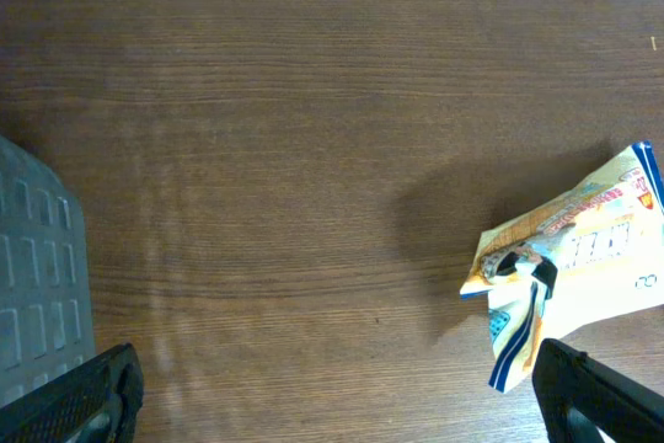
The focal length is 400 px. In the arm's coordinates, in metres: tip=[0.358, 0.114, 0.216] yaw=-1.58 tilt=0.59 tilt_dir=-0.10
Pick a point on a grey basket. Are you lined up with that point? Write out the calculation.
Grey basket: at (17, 300)
Where the gripper would land: (321, 302)
Gap right in the image ≈ -0.166 m
Gap up in the image ≈ 0.005 m
Image right, in the arm's axes = (cos(yaw), sin(yaw)) = (cos(-1.58), sin(-1.58)) = (-0.009, -1.000)
Image up, in the arm's axes = (-sin(yaw), cos(yaw)) = (1.000, -0.009)
Move = gap right × image right + gap up × image up = -0.166 × (-0.009, -1.000) + 0.005 × (1.000, -0.009) = (0.006, 0.166) m
Target = tip + move = (0.358, 0.114) + (0.006, 0.166) = (0.364, 0.280) m
Distance to move = √(0.006² + 0.166²) = 0.166 m
Lined up (within 0.02 m)? 0.166 ≥ 0.02, so no
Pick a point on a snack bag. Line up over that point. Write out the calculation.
Snack bag: at (583, 262)
Where the gripper would land: (321, 302)
Gap right in the image ≈ 0.195 m
Gap up in the image ≈ 0.034 m
Image right, in the arm's axes = (cos(yaw), sin(yaw)) = (cos(-1.58), sin(-1.58)) = (-0.009, -1.000)
Image up, in the arm's axes = (-sin(yaw), cos(yaw)) = (1.000, -0.009)
Move = gap right × image right + gap up × image up = 0.195 × (-0.009, -1.000) + 0.034 × (1.000, -0.009) = (0.032, -0.195) m
Target = tip + move = (0.358, 0.114) + (0.032, -0.195) = (0.390, -0.081) m
Distance to move = √(0.032² + (-0.195)²) = 0.198 m
Lined up before moving (within 0.02 m)? 0.198 ≥ 0.02, so no
